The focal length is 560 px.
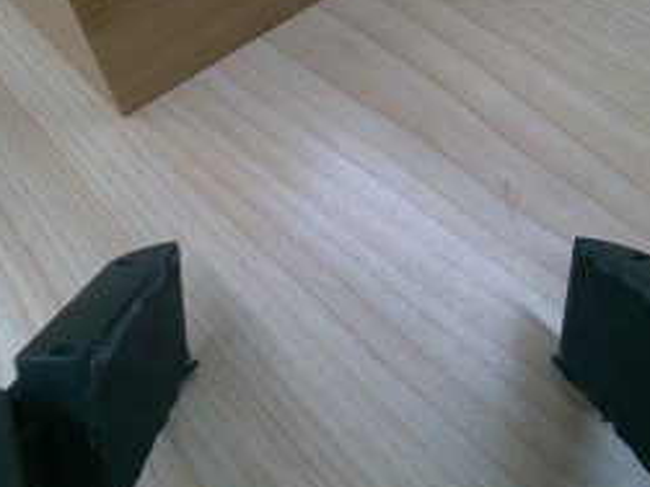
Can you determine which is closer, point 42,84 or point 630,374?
point 630,374

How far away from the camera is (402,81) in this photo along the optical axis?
137 mm

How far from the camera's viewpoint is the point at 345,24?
5.81 inches

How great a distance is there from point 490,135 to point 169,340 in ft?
0.282

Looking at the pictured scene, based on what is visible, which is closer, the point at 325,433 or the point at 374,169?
the point at 325,433

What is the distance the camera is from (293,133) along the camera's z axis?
0.424 feet

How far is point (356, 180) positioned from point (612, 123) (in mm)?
63

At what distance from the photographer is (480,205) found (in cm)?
11.9

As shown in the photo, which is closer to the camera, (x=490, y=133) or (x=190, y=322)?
(x=190, y=322)

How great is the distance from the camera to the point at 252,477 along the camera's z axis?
94 millimetres

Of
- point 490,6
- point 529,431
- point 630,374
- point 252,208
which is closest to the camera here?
point 630,374

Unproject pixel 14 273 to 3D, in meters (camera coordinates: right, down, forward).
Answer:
(-0.062, 0.006, 0.112)

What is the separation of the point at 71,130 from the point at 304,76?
0.056 meters

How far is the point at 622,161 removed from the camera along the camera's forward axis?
125 mm

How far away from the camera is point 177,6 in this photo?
4.79 inches

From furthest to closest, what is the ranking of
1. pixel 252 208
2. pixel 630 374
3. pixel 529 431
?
1. pixel 252 208
2. pixel 529 431
3. pixel 630 374

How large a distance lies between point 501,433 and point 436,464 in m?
0.013

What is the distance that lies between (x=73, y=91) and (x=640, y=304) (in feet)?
0.422

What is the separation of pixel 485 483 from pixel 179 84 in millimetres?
109

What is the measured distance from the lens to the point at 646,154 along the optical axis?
126mm

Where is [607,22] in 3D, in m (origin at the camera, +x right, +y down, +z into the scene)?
(0.075, -0.059, 0.148)

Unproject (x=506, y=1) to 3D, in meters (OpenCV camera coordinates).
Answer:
(0.049, -0.066, 0.152)

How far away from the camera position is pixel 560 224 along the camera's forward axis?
117 mm
